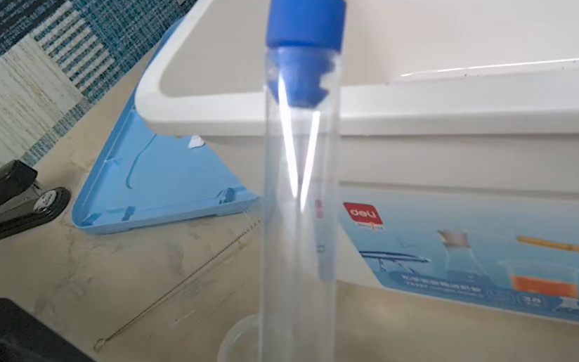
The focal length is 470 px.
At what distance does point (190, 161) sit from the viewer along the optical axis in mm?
455

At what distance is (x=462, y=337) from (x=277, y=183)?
0.213 metres

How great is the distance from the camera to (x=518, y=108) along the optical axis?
0.385ft

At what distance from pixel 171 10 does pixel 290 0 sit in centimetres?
73.9

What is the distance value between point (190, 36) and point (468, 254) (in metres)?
0.158

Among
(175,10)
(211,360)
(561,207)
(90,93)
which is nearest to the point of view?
(561,207)

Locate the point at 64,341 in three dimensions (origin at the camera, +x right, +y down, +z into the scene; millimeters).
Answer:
(-69, 46, 152)

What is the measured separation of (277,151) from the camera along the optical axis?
8.8 cm

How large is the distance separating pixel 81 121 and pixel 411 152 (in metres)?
0.563

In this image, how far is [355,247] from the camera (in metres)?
0.249

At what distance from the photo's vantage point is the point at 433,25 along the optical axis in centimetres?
35.2

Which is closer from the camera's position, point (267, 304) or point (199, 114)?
point (267, 304)

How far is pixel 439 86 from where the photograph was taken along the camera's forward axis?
13.2 centimetres

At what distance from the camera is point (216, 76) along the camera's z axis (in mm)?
235

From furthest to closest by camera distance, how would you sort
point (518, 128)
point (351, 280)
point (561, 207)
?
1. point (351, 280)
2. point (561, 207)
3. point (518, 128)

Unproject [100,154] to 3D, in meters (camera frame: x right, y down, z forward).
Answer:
(-0.201, -0.029, 0.511)

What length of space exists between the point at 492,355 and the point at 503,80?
17.4 cm

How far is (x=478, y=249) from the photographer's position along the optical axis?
0.667ft

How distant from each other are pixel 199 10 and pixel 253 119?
0.329 ft

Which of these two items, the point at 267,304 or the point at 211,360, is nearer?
the point at 267,304

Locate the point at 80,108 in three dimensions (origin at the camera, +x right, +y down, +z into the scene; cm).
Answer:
(-30.8, -10.3, 70.1)

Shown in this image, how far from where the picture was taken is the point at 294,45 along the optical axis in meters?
0.086

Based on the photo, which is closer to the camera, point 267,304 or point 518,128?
point 267,304
